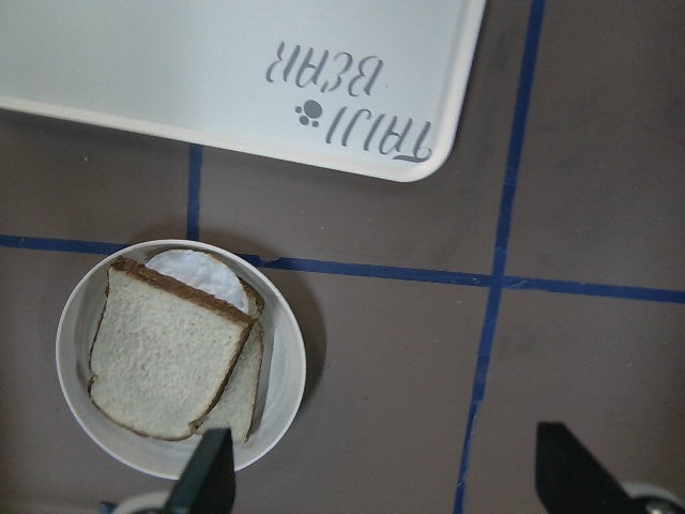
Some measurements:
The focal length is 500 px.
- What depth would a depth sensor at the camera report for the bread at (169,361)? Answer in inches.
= 14.8
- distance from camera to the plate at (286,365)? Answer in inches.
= 16.0
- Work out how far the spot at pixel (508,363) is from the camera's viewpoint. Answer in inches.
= 16.1
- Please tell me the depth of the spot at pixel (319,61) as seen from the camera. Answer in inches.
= 14.5
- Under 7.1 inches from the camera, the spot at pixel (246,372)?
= no
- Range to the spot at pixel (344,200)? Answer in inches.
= 15.3
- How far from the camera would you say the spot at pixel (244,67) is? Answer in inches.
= 14.6
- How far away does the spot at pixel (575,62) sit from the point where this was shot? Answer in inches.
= 14.3
